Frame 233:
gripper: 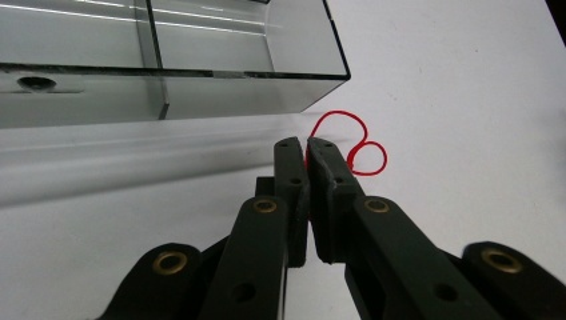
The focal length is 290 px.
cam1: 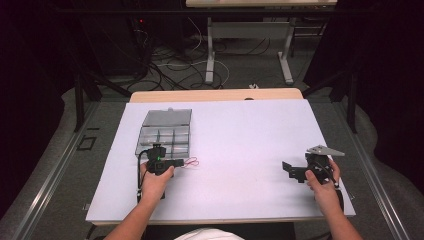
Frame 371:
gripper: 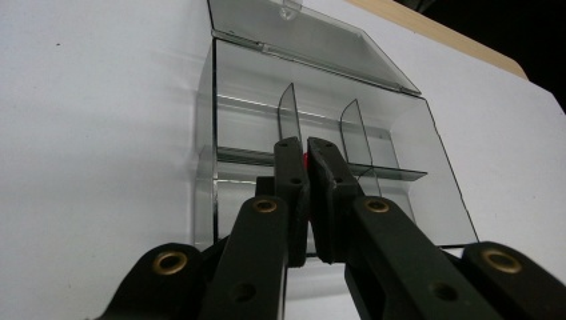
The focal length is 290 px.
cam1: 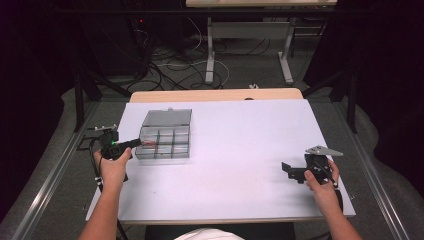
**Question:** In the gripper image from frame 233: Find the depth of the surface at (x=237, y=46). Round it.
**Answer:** Estimated at 0.14 metres.

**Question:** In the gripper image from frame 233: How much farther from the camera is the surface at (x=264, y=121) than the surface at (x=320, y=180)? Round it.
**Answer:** My estimate is 0.05 metres.

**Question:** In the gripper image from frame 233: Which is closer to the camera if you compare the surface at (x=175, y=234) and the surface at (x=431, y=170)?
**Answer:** Closer: the surface at (x=175, y=234)

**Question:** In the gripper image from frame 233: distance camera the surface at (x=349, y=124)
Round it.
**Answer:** It's 0.16 metres away.

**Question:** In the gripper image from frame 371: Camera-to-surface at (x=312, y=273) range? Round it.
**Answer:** 0.18 metres.

